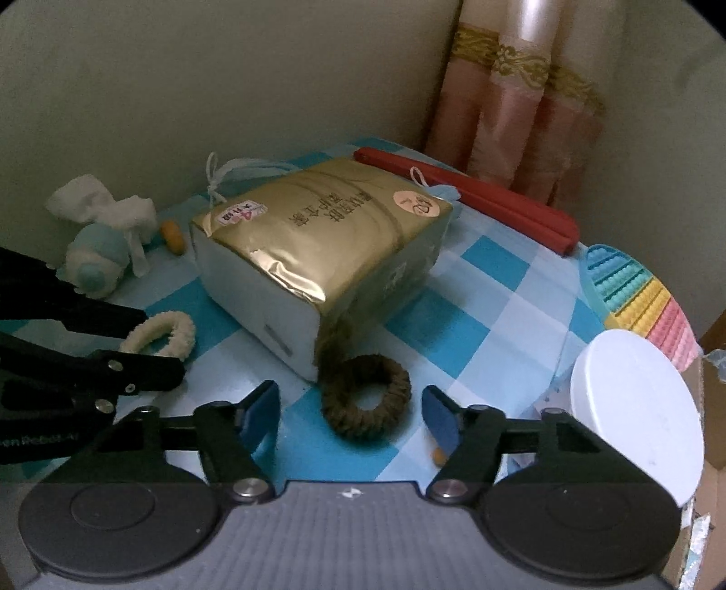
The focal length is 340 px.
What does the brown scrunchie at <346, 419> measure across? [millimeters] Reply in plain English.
The width across the brown scrunchie at <346, 419> works out to 42 millimeters.
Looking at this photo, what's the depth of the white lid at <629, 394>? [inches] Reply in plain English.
The estimated depth of the white lid at <629, 394> from the camera is 4.1 inches.
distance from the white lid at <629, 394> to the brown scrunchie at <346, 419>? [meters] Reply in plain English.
A straight line from the white lid at <629, 394> to the brown scrunchie at <346, 419> would be 0.126 meters long.
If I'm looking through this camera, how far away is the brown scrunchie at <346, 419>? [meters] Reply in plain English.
Looking through the camera, the brown scrunchie at <346, 419> is about 0.143 meters away.
